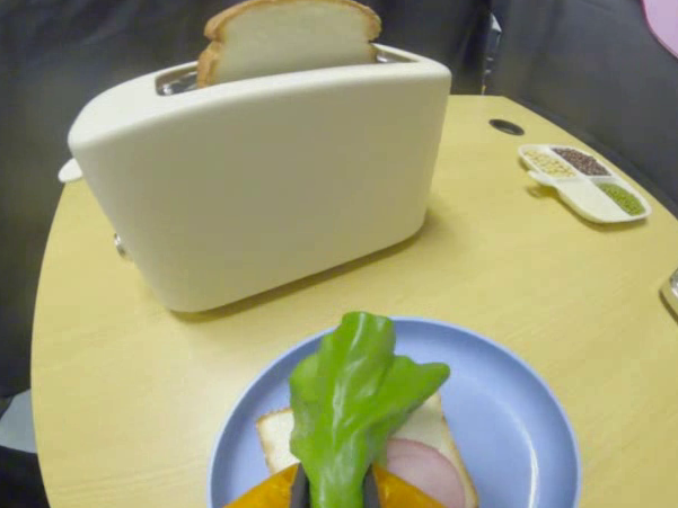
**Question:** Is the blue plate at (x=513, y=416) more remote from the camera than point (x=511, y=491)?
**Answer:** Yes.

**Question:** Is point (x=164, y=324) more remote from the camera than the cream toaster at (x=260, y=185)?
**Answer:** Yes.

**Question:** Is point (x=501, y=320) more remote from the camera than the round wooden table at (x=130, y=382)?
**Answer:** Yes.

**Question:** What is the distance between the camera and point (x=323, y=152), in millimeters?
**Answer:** ~191 millimeters.

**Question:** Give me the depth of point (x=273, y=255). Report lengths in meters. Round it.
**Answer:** ~0.23 meters.

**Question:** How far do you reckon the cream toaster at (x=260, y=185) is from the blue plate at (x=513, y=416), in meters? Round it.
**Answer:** ~0.21 meters.

